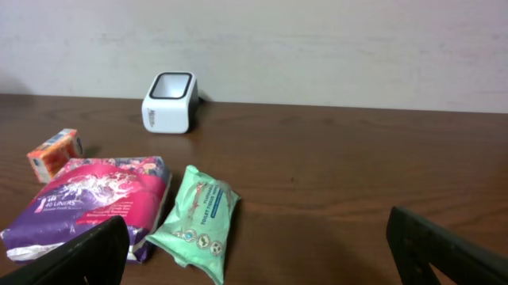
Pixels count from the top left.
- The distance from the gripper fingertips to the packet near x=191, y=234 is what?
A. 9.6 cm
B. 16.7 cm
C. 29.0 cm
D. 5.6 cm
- B
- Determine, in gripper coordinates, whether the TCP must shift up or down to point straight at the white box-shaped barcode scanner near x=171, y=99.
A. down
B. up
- A
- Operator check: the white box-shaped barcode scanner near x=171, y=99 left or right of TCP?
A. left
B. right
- A
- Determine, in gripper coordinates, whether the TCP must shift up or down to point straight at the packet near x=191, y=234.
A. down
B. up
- A
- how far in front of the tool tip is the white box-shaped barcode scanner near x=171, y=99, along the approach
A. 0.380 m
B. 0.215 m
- A
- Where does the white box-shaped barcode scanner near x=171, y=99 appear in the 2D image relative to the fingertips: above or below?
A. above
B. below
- A
